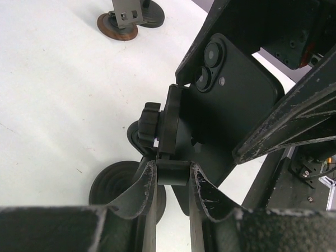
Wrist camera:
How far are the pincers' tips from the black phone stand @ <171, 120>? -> ~1.2 inches.
